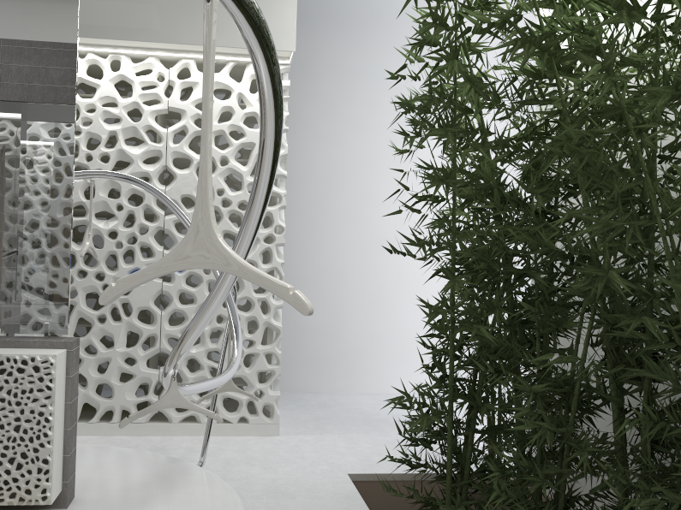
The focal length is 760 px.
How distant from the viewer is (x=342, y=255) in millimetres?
8727

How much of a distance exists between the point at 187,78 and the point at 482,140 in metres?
4.30

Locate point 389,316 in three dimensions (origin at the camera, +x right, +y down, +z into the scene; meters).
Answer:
(0.56, 0.71, 8.80)

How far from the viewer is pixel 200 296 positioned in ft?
20.5

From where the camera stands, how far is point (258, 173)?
2.10 meters

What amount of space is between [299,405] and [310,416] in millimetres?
591

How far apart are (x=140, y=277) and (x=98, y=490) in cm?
318

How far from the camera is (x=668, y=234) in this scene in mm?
2874

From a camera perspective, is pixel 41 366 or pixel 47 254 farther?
pixel 47 254

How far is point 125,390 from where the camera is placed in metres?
6.13

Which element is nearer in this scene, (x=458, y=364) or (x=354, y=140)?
(x=458, y=364)

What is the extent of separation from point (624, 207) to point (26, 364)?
9.43 ft

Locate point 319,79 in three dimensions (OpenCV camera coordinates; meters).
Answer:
(-0.25, -2.02, 8.72)

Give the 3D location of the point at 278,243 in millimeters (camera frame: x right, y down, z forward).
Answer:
(-517, -96, 6345)

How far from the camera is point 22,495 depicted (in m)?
3.50

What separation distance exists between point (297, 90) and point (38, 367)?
5.58m

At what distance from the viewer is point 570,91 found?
2949 millimetres

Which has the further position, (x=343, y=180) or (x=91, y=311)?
(x=343, y=180)

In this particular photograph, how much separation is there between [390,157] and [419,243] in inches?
216

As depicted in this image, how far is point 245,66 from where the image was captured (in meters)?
6.46

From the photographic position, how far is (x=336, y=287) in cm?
871

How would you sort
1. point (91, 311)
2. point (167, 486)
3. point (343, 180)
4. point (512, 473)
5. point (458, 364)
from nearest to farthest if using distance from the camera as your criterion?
point (512, 473)
point (458, 364)
point (167, 486)
point (91, 311)
point (343, 180)

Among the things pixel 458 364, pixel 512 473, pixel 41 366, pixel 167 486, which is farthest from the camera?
pixel 167 486
